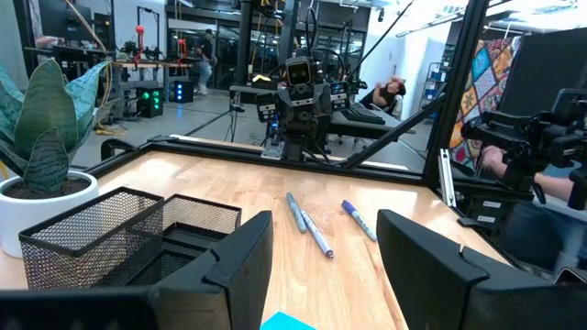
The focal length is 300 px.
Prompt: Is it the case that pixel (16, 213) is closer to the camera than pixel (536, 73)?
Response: Yes.

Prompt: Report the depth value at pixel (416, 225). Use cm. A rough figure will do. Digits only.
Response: 9

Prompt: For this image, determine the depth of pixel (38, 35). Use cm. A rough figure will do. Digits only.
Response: 337

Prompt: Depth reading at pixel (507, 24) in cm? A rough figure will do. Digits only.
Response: 395

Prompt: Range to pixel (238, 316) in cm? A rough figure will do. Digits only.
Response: 7

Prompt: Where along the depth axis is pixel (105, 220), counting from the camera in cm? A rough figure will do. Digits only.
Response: 33

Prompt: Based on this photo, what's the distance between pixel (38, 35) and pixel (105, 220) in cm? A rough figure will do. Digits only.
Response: 438

